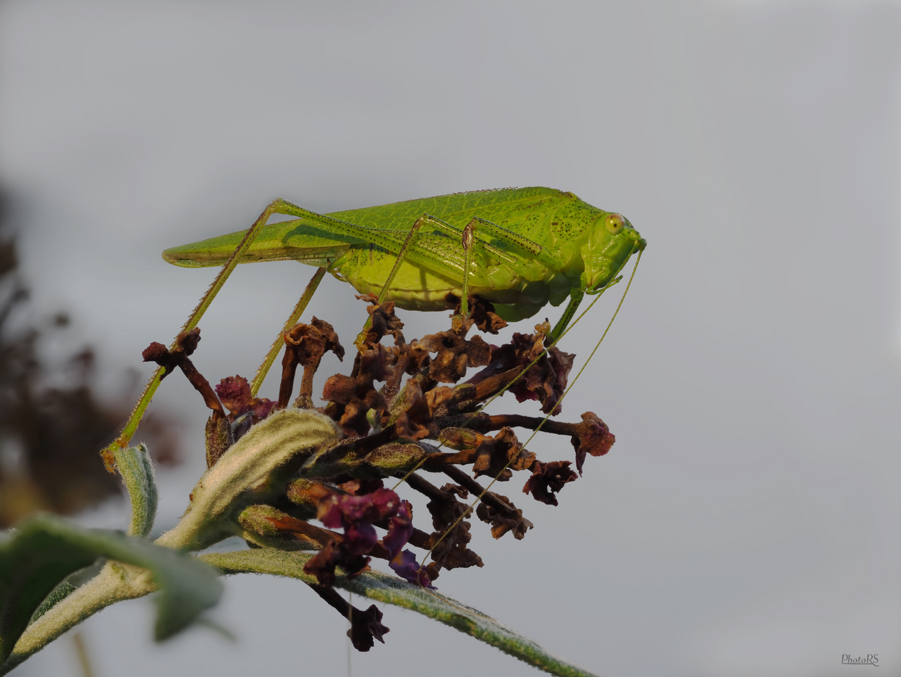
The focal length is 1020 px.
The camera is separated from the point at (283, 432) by 0.05 metres.
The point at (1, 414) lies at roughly 0.08 metres from the camera.
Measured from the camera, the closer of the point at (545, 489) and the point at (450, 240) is the point at (545, 489).
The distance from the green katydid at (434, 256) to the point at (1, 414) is 0.04 metres.
